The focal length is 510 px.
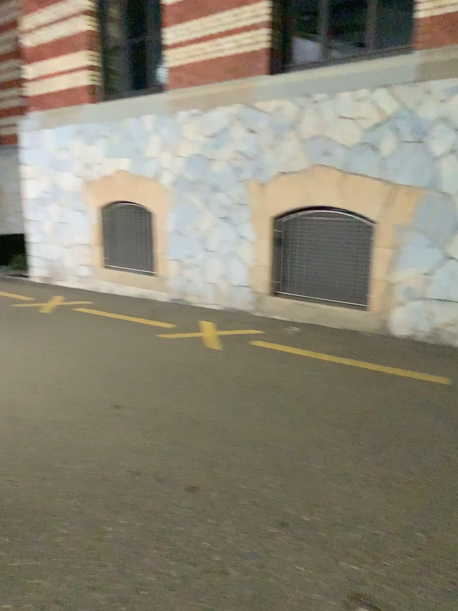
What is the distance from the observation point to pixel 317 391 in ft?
13.2

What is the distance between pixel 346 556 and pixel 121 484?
1.27 metres

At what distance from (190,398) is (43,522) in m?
1.60

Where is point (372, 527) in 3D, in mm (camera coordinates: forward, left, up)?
(2400, -682, -1083)

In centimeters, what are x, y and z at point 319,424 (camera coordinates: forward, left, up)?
(345, -62, -86)

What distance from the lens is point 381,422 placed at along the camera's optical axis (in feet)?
11.4

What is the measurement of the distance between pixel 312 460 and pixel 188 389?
1.42m

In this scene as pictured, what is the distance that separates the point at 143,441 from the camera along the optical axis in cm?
331

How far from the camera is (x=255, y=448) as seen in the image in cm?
317

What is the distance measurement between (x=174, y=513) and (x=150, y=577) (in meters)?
0.44

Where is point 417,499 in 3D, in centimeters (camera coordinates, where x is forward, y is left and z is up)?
(261, -97, -103)

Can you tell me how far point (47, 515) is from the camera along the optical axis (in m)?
2.58

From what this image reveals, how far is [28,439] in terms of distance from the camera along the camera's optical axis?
3387 millimetres

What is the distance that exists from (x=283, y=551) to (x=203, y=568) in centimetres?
37

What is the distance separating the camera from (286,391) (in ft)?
13.2

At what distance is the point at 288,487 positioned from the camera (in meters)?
2.75

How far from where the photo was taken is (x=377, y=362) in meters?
4.60
